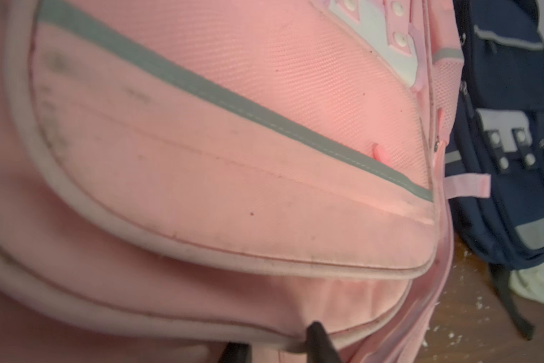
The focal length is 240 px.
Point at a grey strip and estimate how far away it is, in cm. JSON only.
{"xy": [57, 13], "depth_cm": 6.8}
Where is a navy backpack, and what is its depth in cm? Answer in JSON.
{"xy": [515, 227], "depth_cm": 28.4}
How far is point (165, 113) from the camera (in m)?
0.078
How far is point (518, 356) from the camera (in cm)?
34.9
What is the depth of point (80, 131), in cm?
6.5
